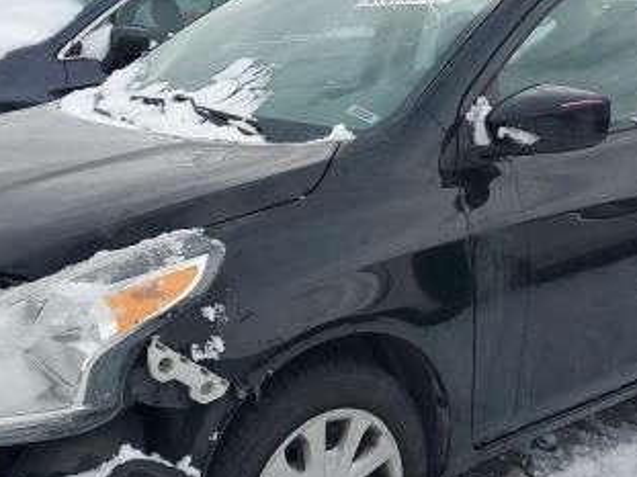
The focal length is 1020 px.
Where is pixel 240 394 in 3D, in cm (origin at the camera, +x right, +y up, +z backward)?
(-16, -33, -214)

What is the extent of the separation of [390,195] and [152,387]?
0.75 metres

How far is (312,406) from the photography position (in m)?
2.27

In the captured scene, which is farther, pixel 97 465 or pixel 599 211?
pixel 599 211

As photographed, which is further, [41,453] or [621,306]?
[621,306]

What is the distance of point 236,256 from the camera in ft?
7.05

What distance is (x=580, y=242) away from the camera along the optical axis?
279 centimetres

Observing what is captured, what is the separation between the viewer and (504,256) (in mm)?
2612

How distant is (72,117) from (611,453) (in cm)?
204

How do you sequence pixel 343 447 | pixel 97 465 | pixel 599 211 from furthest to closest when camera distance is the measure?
pixel 599 211 > pixel 343 447 > pixel 97 465

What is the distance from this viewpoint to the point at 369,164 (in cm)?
243

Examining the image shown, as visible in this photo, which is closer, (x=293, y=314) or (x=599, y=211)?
(x=293, y=314)

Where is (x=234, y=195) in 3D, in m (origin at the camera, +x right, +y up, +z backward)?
(-0.18, 0.09, -2.24)

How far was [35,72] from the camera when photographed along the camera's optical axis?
5607mm

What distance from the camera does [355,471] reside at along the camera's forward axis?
240cm

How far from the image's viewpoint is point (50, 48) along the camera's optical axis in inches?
226

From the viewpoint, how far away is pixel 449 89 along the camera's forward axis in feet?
8.57

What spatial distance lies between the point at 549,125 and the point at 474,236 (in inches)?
12.9

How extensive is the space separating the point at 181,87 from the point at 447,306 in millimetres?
1186

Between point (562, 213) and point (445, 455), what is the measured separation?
73cm

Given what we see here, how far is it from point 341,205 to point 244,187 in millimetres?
230

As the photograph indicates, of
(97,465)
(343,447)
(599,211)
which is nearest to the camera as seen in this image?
(97,465)

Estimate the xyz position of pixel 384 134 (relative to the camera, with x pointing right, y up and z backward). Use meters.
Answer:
(0.16, 0.26, -2.51)
